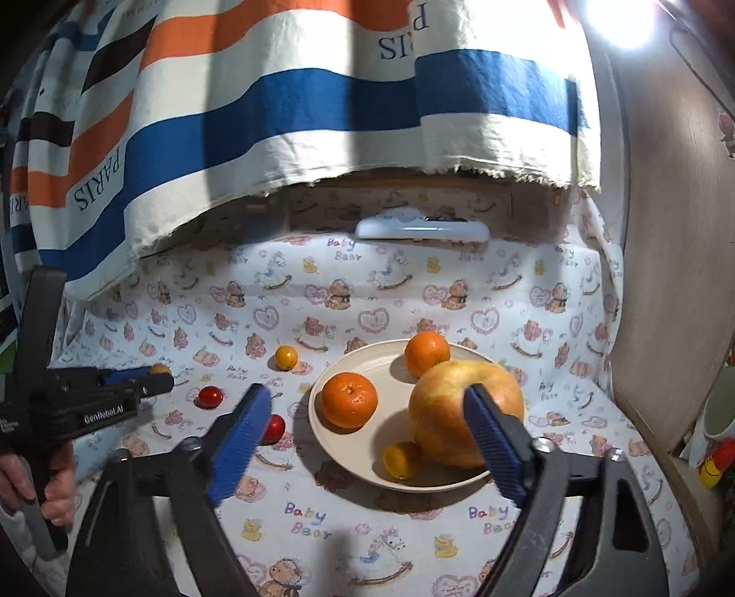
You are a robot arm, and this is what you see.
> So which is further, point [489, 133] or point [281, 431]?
point [281, 431]
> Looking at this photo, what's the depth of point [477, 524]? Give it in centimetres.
approximately 14.3 cm
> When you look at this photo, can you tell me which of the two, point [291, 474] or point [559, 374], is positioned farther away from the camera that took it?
point [559, 374]
